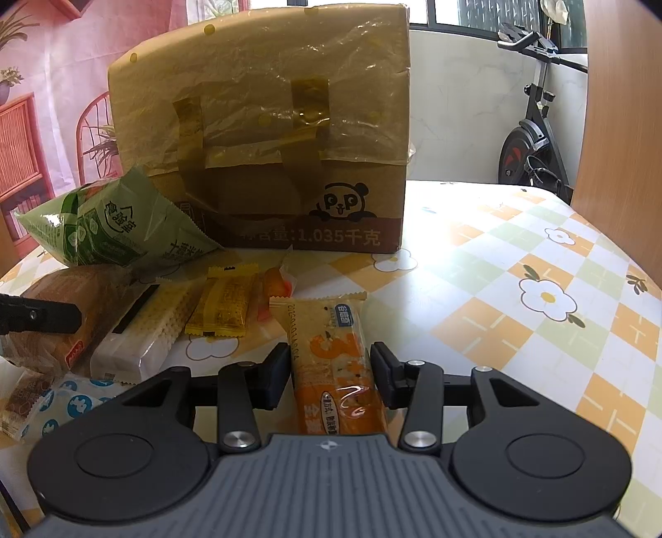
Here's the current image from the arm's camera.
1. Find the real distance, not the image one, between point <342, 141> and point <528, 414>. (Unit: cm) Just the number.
22.1
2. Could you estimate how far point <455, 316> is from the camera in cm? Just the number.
20.3
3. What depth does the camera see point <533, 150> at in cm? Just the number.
99.7
